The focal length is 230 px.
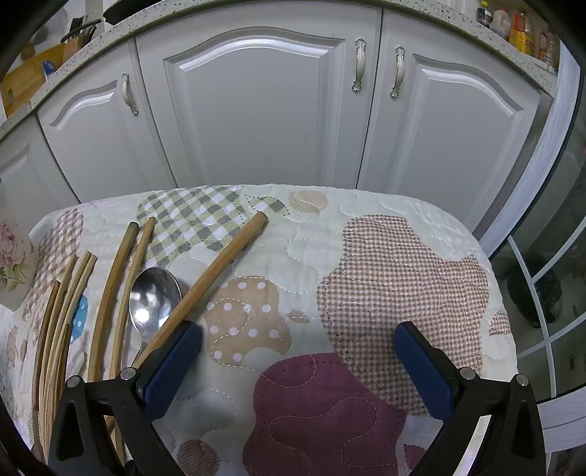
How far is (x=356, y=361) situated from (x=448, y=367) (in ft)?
0.140

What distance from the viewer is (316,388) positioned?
8.3 centimetres

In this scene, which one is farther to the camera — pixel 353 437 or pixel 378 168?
pixel 378 168

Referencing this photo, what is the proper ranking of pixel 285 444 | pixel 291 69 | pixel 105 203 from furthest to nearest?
pixel 291 69
pixel 105 203
pixel 285 444

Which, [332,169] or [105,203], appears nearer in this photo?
[105,203]

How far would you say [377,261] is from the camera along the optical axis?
12.4 centimetres

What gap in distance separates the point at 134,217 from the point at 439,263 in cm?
22.8

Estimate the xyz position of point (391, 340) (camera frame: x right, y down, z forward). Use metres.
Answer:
(0.047, 0.048, 0.095)

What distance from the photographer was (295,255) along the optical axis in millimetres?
128

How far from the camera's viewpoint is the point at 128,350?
0.091 m

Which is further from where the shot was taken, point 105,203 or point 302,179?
point 302,179

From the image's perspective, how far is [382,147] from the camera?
0.430 m

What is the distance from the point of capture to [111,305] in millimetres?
107

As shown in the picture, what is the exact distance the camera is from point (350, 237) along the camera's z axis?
13.5 centimetres

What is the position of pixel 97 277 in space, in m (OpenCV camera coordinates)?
(-0.145, 0.025, 0.122)

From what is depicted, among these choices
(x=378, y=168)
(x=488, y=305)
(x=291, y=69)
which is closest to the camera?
(x=488, y=305)

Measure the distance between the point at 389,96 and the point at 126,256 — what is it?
45.5 cm

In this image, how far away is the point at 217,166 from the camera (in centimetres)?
48.7

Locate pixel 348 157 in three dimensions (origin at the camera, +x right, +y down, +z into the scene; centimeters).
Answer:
(11.6, -17.2, 45.9)

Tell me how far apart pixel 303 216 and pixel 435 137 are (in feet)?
1.413

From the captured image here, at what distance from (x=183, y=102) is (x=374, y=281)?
463 mm

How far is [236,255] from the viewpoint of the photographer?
127mm
